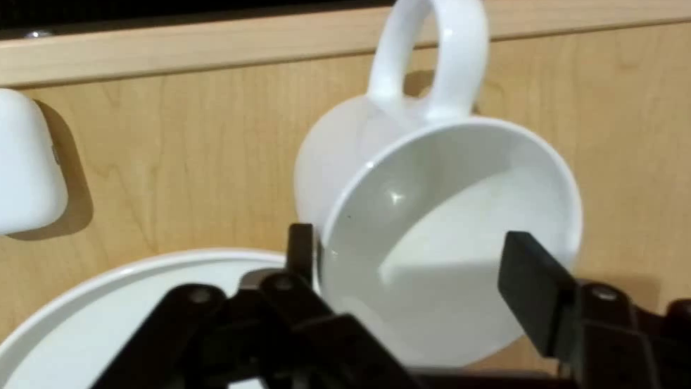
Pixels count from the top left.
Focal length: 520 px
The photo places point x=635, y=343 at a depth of 98 millimetres.
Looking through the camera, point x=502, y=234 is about 208 millimetres away.
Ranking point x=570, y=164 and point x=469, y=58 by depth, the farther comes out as point x=570, y=164.
